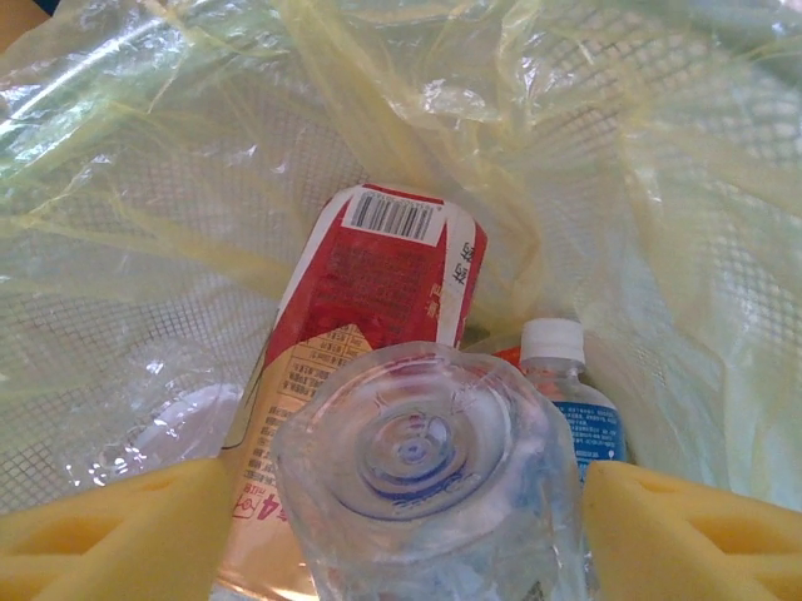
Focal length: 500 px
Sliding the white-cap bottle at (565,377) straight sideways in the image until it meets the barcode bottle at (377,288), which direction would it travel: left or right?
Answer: left
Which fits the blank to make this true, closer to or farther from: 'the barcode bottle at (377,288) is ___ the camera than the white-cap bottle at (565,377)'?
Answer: closer to
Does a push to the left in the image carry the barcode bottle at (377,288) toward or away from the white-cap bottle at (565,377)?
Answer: away from
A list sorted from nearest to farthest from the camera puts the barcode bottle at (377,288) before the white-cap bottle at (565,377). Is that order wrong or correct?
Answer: correct
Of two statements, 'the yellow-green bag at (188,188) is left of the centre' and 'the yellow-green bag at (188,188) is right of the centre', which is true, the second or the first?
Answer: the first
